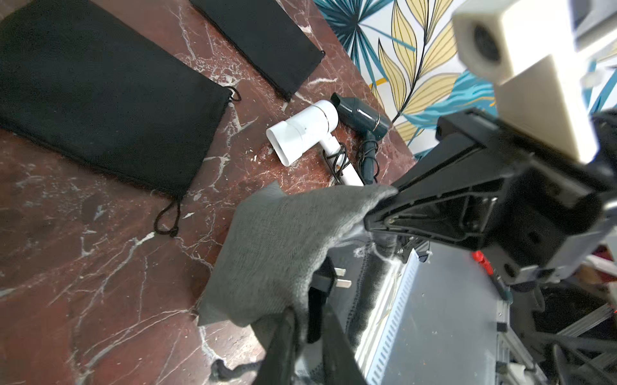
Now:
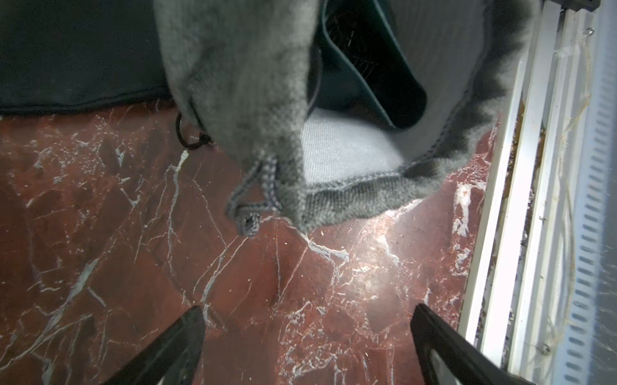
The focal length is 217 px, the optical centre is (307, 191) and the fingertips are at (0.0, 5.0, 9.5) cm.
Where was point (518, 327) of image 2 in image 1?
out of view
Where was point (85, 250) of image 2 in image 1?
[6, 275]
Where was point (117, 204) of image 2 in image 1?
[68, 248]
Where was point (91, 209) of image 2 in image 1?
[41, 242]
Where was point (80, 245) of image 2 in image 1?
[5, 269]
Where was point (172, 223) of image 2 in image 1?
[106, 283]
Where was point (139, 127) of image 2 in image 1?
[129, 199]
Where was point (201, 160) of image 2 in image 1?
[161, 245]
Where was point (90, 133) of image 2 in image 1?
[87, 184]
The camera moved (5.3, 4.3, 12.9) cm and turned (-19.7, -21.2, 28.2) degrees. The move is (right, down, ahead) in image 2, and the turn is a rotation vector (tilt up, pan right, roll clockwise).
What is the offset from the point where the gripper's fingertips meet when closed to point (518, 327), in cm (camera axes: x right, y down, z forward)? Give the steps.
In image 1: out of view, so can't triangulate
Depth ≈ 21.4 cm
Right of the camera ≈ 20.9 cm
Down from the camera ≈ 12.7 cm
From the fingertips = (right, down, depth) - fingertips = (20.9, 12.7, 21.4) - (0.0, 5.0, 9.5) = (20.9, 7.7, 11.9) cm
Between the fingers? no
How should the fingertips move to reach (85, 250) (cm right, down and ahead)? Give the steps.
In image 1: (6, 275)
Lens distortion: small
Without the rotation = (6, 275) rotated by (19.7, 21.2, -28.2) degrees = (212, 255)
Parallax in x = 212 - 85 = 127 px
Pixels from centre = 212 - 307 = -95 px
Depth = (focal length · move right - pixels from centre · move ahead) / parallax = (217 · 5.3 - (-95) · 12.9) / 127 = (1150.1 - (-1225.5)) / 127 = 2375.6 / 127 = 18.7 cm
Right of the camera ≈ -19.3 cm
Down from the camera ≈ 4.7 cm
From the fingertips = (right, down, depth) - fingertips = (-19.3, 4.7, 18.7) - (0.0, 5.0, 9.5) = (-19.3, -0.3, 9.2) cm
Between the fingers? no
